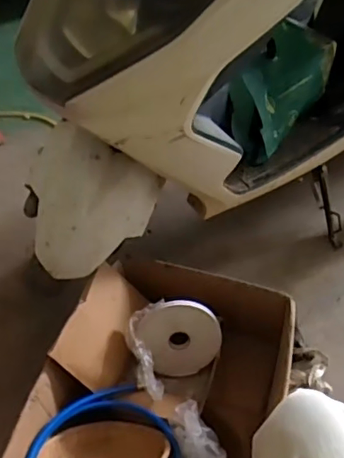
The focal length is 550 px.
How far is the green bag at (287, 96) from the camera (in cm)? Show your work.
Endpoints: (336, 43), (245, 158)
Physical size ≈ 32.1 cm
Size in the image = √((336 - 245)² + (158 - 43)²) = 147 px
Depth = focal length × physical size / size in the image = 550 × 32.1 / 147 = 120.1 cm
